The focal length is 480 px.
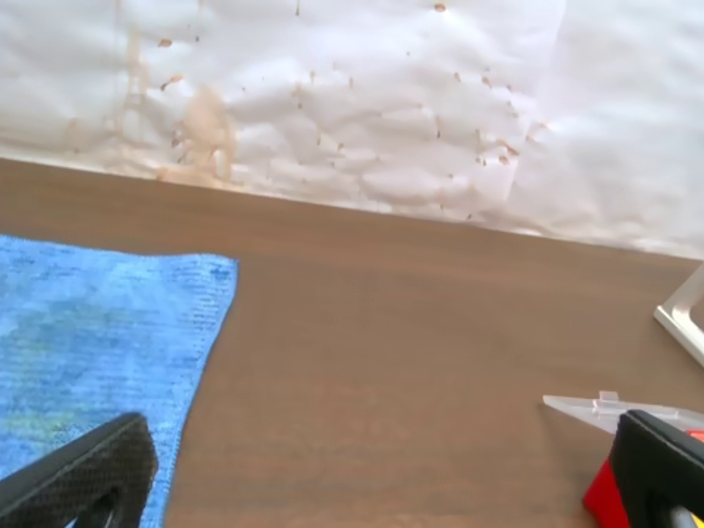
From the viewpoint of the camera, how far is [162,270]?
42.5 cm

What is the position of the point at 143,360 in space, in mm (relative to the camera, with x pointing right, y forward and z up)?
(-143, 332, -66)

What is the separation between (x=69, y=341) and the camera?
1.104 ft

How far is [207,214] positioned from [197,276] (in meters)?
0.139

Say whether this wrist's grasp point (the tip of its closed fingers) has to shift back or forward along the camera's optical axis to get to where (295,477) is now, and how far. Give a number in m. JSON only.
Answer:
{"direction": "forward", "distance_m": 0.179}

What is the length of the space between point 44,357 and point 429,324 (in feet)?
0.963

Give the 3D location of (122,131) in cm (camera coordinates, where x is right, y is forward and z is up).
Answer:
(-27.0, 57.1, 15.7)

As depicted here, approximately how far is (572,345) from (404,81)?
13.72 inches

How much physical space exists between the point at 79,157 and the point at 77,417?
15.97 inches

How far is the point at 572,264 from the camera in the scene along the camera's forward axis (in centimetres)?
59.5

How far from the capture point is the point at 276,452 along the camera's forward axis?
0.945ft

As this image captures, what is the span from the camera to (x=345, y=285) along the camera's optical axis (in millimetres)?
463

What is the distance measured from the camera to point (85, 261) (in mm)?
419

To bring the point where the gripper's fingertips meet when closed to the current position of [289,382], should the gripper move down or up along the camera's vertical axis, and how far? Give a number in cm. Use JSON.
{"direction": "down", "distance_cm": 4.8}

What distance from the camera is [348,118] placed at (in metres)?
0.577

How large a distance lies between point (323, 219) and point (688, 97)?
491mm

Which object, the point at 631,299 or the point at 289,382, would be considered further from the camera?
the point at 631,299

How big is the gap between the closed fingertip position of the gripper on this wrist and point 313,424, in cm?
22.7

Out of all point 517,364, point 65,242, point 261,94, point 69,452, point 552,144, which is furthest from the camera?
point 552,144

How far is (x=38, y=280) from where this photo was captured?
38.7 cm

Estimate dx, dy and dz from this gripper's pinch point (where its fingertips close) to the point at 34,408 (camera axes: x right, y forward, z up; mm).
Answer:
(-190, 188, -49)

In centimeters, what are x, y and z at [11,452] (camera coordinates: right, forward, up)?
(-18.1, 25.9, -10.1)

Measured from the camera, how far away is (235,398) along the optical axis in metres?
0.320

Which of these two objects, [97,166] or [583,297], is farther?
[97,166]

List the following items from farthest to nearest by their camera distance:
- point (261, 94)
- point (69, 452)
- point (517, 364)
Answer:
1. point (261, 94)
2. point (517, 364)
3. point (69, 452)

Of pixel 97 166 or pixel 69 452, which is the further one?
pixel 97 166

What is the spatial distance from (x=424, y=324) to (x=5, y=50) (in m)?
0.533
